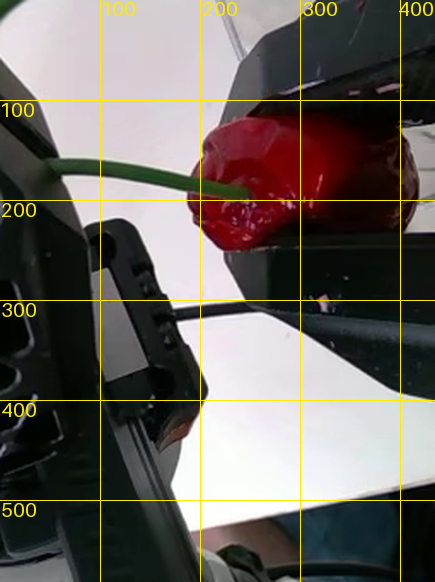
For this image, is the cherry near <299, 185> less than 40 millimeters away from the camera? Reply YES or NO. NO
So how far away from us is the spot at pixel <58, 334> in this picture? 69 millimeters
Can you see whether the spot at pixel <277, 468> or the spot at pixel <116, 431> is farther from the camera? the spot at pixel <277, 468>
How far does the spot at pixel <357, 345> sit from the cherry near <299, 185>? 19 millimeters
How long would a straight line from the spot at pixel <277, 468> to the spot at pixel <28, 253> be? 432 millimeters
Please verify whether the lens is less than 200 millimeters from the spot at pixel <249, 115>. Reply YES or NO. YES
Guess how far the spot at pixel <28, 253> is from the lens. 60 millimeters
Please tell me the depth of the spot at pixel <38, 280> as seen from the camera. 62 millimeters
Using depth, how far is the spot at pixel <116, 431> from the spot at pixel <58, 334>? 32 millimeters
